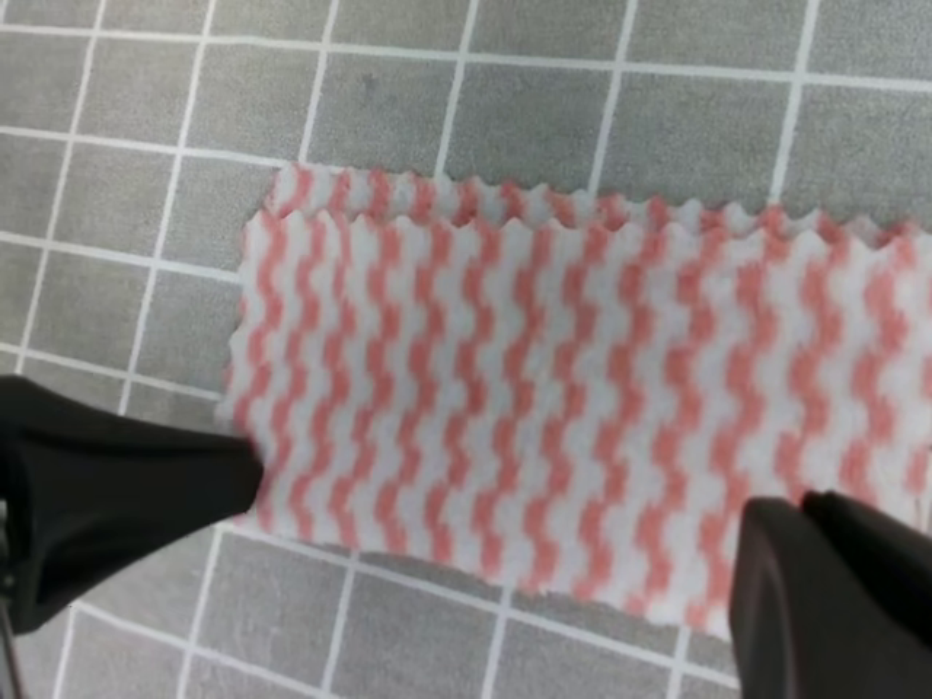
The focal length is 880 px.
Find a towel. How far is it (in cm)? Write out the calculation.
Pixel: (581, 395)
Edges: (563, 592), (598, 199)
Size in pixels = √((598 − 563)² + (592 − 199)²) = 395 px
Physical size ≈ 10.9 cm
Distance from the camera = focal length × physical size ÷ size in pixels = 880 × 10.9 ÷ 395 = 24.3 cm
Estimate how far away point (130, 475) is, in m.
0.228
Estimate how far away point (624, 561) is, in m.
0.236
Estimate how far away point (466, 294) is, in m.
0.258
